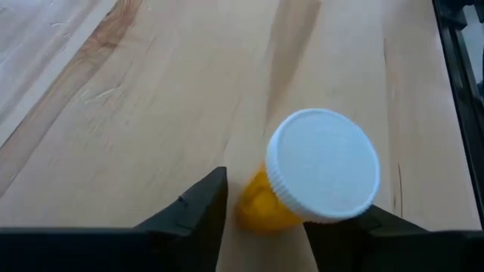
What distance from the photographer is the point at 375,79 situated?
155mm

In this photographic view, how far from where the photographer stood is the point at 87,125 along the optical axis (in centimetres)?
10.7

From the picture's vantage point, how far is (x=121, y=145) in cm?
10.6

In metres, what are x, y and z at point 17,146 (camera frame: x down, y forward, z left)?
(0.004, 0.098, 0.091)

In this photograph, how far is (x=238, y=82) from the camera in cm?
13.3

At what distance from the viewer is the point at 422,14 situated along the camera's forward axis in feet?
0.646

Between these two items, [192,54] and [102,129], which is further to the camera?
[192,54]

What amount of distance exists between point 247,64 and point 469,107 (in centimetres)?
15.2

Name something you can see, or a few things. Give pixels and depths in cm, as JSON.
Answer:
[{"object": "yellow bottle", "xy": [303, 185], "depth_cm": 5.3}]

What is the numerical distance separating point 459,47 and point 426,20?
0.032 meters

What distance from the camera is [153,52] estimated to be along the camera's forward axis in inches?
5.11

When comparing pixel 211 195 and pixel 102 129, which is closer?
pixel 211 195

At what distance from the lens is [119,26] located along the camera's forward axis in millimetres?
132

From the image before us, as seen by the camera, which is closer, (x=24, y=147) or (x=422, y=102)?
(x=24, y=147)

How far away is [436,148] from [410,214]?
0.159 ft

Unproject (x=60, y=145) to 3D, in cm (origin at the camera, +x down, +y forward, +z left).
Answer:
(0.3, 10.1, 7.7)

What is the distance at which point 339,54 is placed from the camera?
0.518 feet

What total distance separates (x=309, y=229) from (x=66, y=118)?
0.367ft
